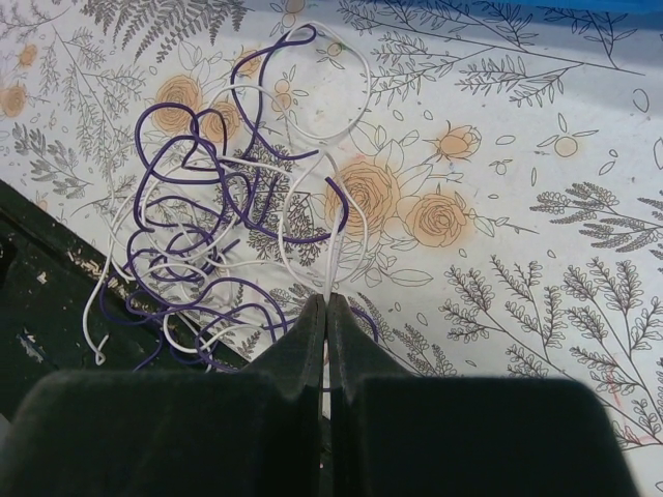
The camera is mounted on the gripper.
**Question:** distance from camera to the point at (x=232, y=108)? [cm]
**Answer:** I'd say 25.0 cm.

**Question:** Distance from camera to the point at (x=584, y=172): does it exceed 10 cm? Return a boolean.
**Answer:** true

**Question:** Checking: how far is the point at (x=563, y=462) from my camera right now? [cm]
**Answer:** About 3.0 cm from the camera.

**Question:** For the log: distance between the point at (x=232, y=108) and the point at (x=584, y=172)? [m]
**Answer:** Somewhere around 0.195 m.

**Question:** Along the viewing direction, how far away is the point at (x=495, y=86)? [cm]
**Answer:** Depth: 19.4 cm.

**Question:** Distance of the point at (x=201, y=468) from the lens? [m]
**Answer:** Approximately 0.029 m.

